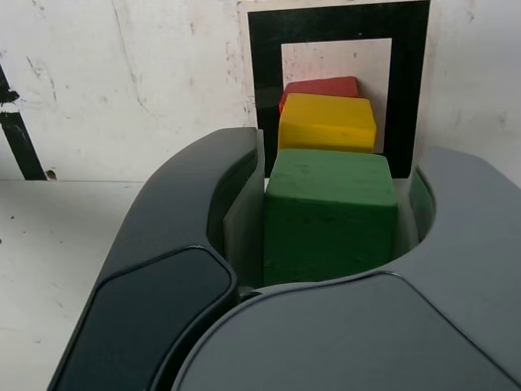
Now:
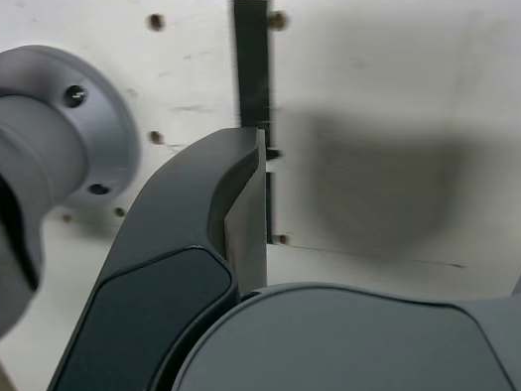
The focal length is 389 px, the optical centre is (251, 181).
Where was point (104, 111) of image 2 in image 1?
out of view
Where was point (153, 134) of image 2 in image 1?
out of view
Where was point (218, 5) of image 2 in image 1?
out of view
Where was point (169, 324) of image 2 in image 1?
on the gripper
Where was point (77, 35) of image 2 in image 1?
out of view
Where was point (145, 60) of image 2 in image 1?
out of view
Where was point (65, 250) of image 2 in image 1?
out of view
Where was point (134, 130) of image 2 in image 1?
out of view
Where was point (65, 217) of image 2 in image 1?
out of view
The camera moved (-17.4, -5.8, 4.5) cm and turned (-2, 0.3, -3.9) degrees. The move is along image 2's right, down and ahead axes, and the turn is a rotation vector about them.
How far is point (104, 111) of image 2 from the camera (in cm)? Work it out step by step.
Match in image 1: out of view, so can't triangulate
Estimated depth ≈ 21.7 cm
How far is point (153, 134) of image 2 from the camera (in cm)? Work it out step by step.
Match in image 1: out of view, so can't triangulate
Estimated depth ≈ 23.2 cm
